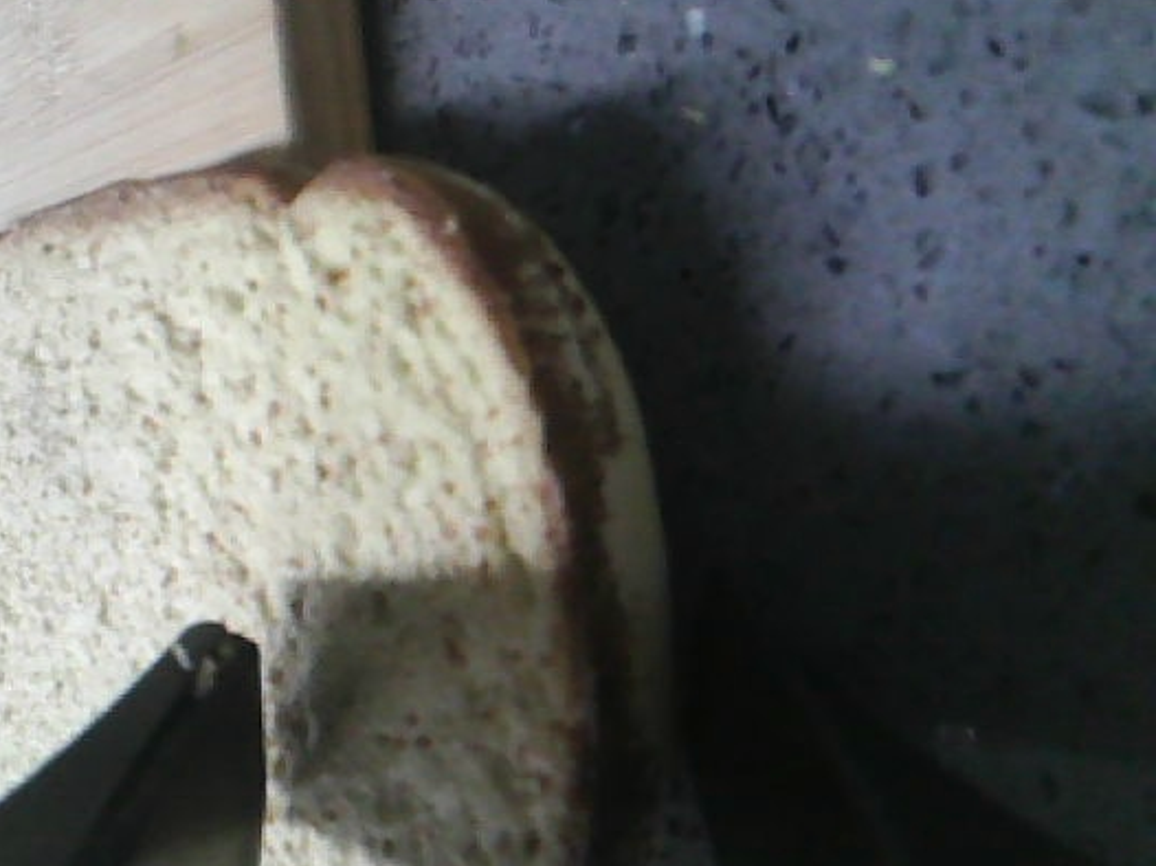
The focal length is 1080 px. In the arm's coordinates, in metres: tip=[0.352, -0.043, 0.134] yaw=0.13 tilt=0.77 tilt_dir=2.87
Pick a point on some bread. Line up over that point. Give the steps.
Bread: pixel (324, 416)
Spot straight below the gripper: (473, 697)
Offset right in the picture ≈ -0.018 m
Offset up in the picture ≈ 0.031 m
Picture right, in the arm's axes = (cos(yaw), sin(yaw)) = (cos(0.13), sin(0.13)) = (0.992, 0.130)
Picture up, in the arm's axes = (-sin(yaw), cos(yaw)) = (-0.130, 0.992)
Move = offset right · picture right + offset up · picture up = -0.018 · (0.992, 0.130) + 0.031 · (-0.130, 0.992) = (-0.022, 0.028) m
Goal = tip + move = (0.352, -0.043) + (-0.022, 0.028) = (0.330, -0.015) m
Length of the move = √((-0.022)² + 0.028²) = 0.036 m
Already lined up (within 0.02 m)? 0.036 ≥ 0.02, so no
